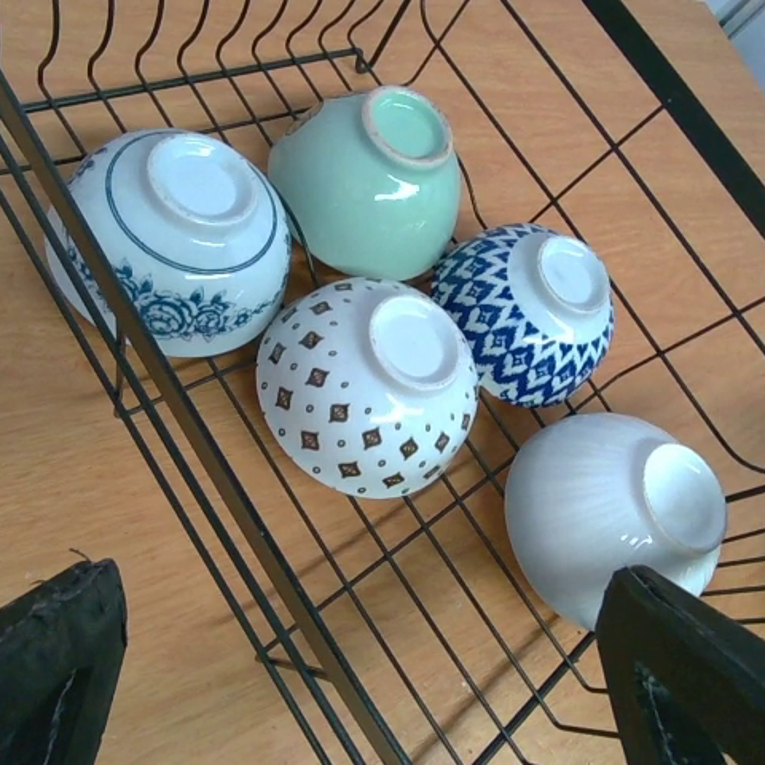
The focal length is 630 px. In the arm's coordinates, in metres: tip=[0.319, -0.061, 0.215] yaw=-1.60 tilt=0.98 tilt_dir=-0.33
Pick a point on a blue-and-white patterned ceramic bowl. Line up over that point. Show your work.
Blue-and-white patterned ceramic bowl: at (523, 287)
Going straight down, the gripper lands at: (170, 651)
Offset right in the picture ≈ 0.149 m
Offset up in the picture ≈ 0.182 m
Picture right, in the arm's axes = (cos(yaw), sin(yaw)) = (cos(-1.60), sin(-1.60)) = (-0.029, -1.000)
Picture up, in the arm's axes = (-sin(yaw), cos(yaw)) = (1.000, -0.029)
Move = offset right × picture right + offset up × picture up = 0.149 × (-0.029, -1.000) + 0.182 × (1.000, -0.029) = (0.178, -0.154) m
Target = tip + move = (0.319, -0.061) + (0.178, -0.154) = (0.497, -0.215) m
Distance to move = √(0.178² + (-0.154)²) = 0.235 m
Already lined up (within 0.02 m)? 0.235 ≥ 0.02, so no
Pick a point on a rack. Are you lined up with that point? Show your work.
Rack: at (391, 620)
Going straight down, the gripper lands at: (170, 651)
Offset right in the picture ≈ 0.105 m
Offset up in the picture ≈ 0.018 m
Picture right, in the arm's axes = (cos(yaw), sin(yaw)) = (cos(-1.60), sin(-1.60)) = (-0.029, -1.000)
Picture up, in the arm's axes = (-sin(yaw), cos(yaw)) = (1.000, -0.029)
Move = offset right × picture right + offset up × picture up = 0.105 × (-0.029, -1.000) + 0.018 × (1.000, -0.029) = (0.015, -0.106) m
Target = tip + move = (0.319, -0.061) + (0.015, -0.106) = (0.334, -0.167) m
Distance to move = √(0.015² + (-0.106)²) = 0.107 m
Lined up (within 0.02 m)? 0.107 ≥ 0.02, so no
